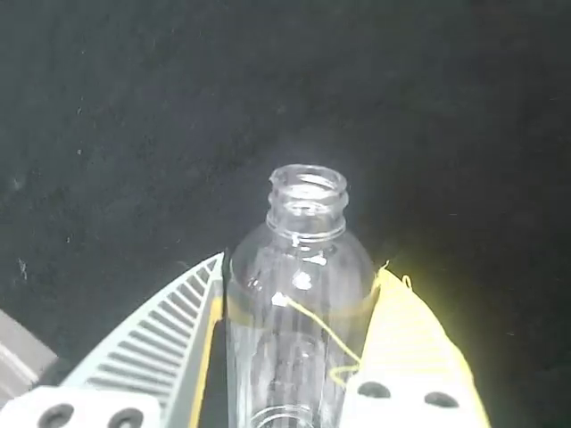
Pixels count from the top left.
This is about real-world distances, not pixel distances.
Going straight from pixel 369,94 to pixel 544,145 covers 8.9 centimetres.
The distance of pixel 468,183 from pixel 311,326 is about 14.1 centimetres.
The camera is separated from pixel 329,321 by 10.7 centimetres.
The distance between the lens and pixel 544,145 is 20.0 centimetres.
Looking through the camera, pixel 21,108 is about 22.7 centimetres away.
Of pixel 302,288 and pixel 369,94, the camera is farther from pixel 369,94.
